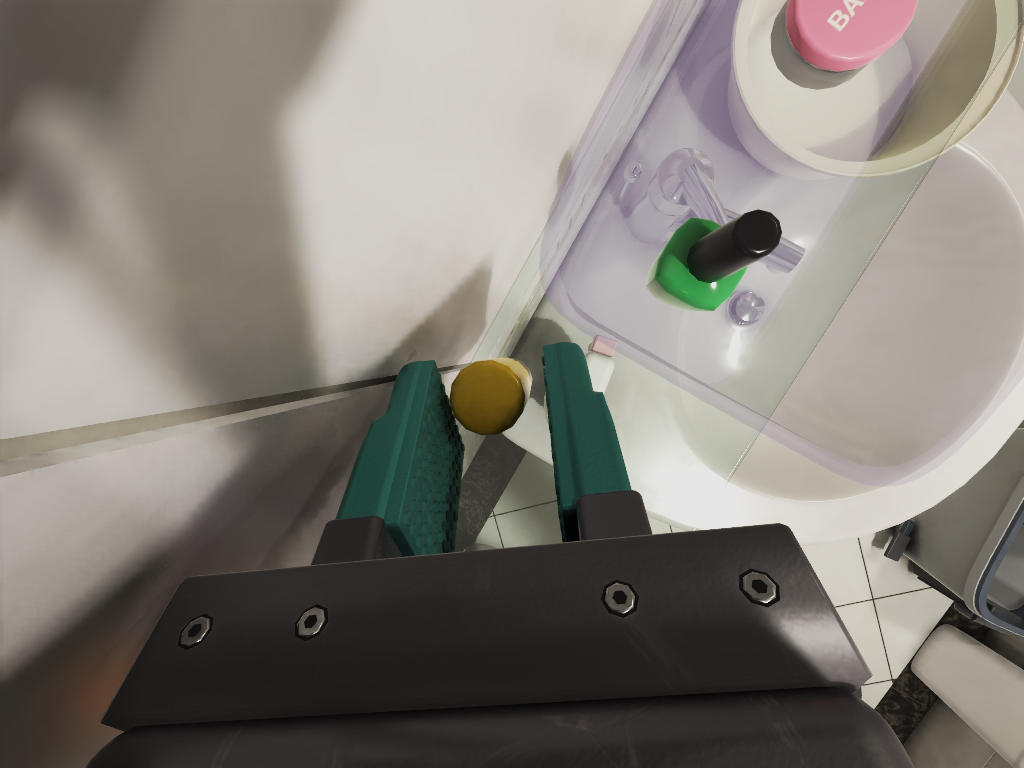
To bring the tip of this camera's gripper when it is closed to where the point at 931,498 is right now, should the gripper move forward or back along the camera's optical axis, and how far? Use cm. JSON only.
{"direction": "forward", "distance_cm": 32.9}

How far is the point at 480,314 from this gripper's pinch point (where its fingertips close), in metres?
0.078

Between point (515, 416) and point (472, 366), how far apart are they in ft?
0.057

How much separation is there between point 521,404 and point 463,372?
0.017 m

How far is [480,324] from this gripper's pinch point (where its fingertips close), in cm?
8.9

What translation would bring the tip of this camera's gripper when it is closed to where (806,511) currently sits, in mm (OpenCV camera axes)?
(323, 133, 340)

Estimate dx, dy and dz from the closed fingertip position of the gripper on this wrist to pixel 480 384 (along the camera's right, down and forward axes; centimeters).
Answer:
(-0.5, -0.5, -1.7)

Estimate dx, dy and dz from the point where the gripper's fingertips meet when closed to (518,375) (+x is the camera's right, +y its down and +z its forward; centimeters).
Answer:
(0.5, -0.8, -1.4)

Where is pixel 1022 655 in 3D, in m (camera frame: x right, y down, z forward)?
(1.329, 0.707, 1.132)

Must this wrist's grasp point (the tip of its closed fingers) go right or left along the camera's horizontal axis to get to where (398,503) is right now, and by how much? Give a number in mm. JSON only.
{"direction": "left", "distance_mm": 18}

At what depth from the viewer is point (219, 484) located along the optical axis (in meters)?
0.069

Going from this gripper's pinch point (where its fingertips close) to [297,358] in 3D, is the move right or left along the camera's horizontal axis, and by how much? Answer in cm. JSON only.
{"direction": "left", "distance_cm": 3.1}

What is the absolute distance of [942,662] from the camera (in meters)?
1.172

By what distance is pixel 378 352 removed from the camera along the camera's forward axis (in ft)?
0.341

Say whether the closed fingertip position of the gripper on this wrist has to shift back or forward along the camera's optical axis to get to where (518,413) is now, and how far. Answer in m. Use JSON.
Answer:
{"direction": "back", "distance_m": 0.017}

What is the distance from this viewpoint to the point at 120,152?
0.032m

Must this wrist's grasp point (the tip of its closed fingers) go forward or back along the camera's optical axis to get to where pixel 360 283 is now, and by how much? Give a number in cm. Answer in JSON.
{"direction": "back", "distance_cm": 5.4}

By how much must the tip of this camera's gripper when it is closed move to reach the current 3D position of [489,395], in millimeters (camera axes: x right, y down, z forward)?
(-2, -2, -17)

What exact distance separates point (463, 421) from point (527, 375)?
39 millimetres

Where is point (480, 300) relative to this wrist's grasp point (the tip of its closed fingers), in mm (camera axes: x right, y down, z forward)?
(-9, -40, 51)
